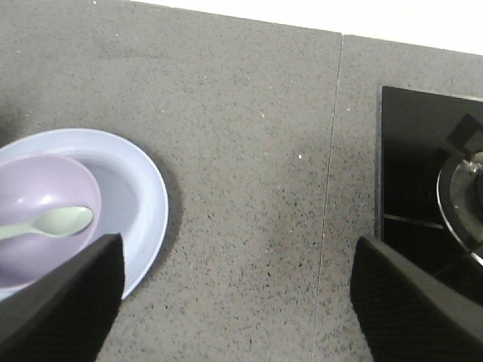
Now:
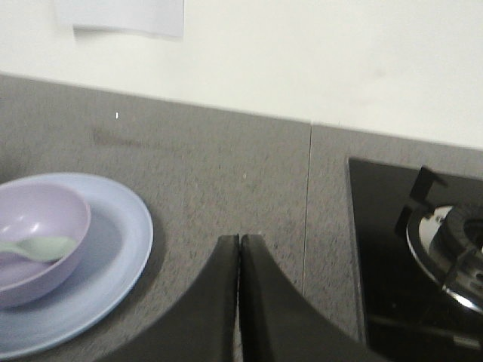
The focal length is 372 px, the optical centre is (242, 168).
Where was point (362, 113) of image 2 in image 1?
[404, 19]
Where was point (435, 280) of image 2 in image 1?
[461, 243]
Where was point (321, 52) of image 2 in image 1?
out of view
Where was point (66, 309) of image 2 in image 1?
hidden
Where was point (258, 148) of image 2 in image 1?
[278, 75]
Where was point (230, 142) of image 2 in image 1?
[247, 67]
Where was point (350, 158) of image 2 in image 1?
[384, 87]
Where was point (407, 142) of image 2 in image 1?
[454, 56]
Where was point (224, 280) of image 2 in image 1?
on the gripper
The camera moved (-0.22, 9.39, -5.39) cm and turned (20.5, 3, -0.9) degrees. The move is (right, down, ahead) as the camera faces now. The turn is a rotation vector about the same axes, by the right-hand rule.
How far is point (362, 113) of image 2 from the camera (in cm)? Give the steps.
Same point in image 1: (404, 19)
Lens distortion: small
Without the rotation = (404, 19) rotated by (-20.5, -3, 0.9) degrees = (372, 163)
Parallax in y = 163 − 113 = 50 px
Pixels from centre = 163 − 168 = -5 px
Depth = (focal length × move down − pixels from centre × move ahead) / parallax = (372 × 9.39 − (-5) × (-5.39)) / 50 = (3493.08 − 26.95) / 50 = 3466.13 / 50 = 69.3 cm
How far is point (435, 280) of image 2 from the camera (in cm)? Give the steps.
Same point in image 1: (461, 243)
Lens distortion: small
Without the rotation = (461, 243) rotated by (-20.5, -3, 0.9) degrees = (464, 398)
Parallax in y = 398 − 280 = 118 px
Pixels from centre = 398 − 168 = 230 px
Depth = (focal length × move down − pixels from centre × move ahead) / parallax = (372 × 9.39 − 230 × (-5.39)) / 118 = (3493.08 − (-1239.7)) / 118 = 4732.78 / 118 = 40.1 cm
